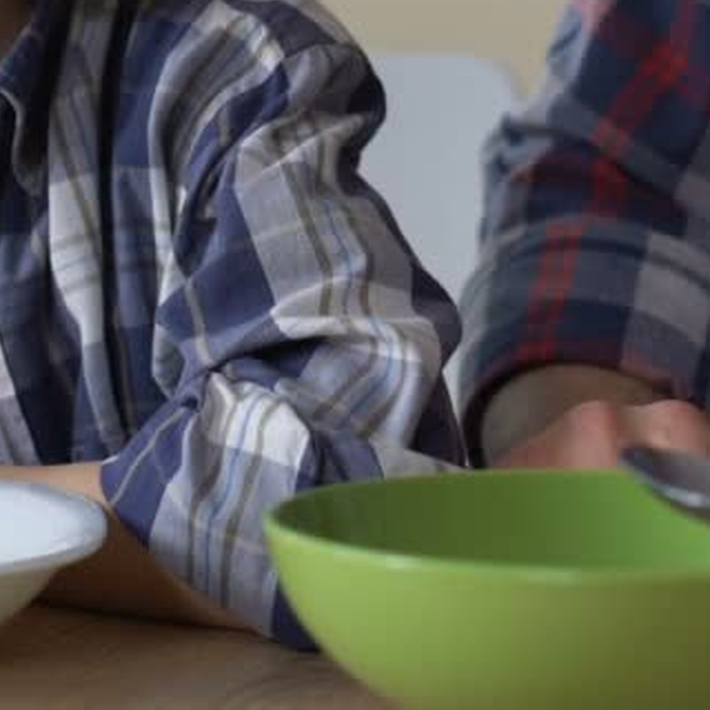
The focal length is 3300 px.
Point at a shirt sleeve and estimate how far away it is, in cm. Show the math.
Pixel: (285, 338)
Edge pixels: (236, 613), (338, 45)
Size in pixels = √((338 - 236)² + (613 - 45)²) = 577 px
True size ≈ 22.3 cm
Distance = focal length · true size / size in pixels = 3300 · 22.3 / 577 = 127.5 cm
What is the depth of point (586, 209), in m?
1.55
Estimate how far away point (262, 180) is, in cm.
130.4
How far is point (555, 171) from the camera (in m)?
1.56
